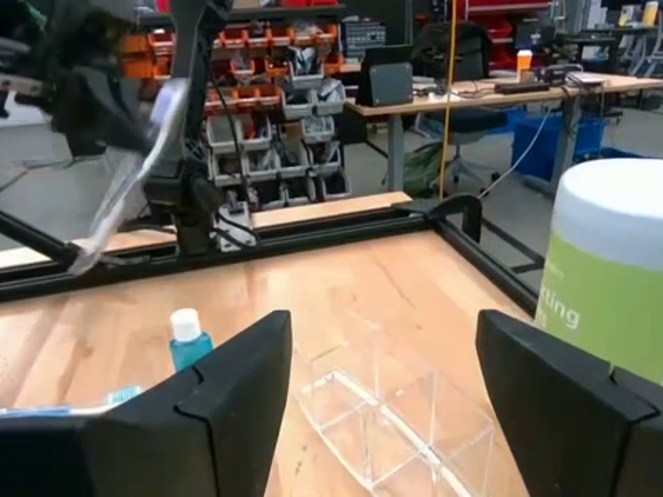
**What is the true 3D distance from the cup seen at (x=373, y=406) to the surface at (x=144, y=138)?**
About 301 mm

**What is the true 3D distance from the surface at (x=352, y=341) to the surface at (x=359, y=36)?**
About 4521 mm

**What is the true 3D distance from the surface at (x=433, y=61) to the surface at (x=503, y=468)?**
About 2715 mm

**What is the true 3D distance from the surface at (x=602, y=111) to the surface at (x=535, y=427)?**
About 3375 mm

**Depth estimate for the cup seen at (x=373, y=406), please.**
About 396 mm

**The surface at (x=535, y=427) and the surface at (x=359, y=36): which of them is farther from the lens?**
The surface at (x=359, y=36)

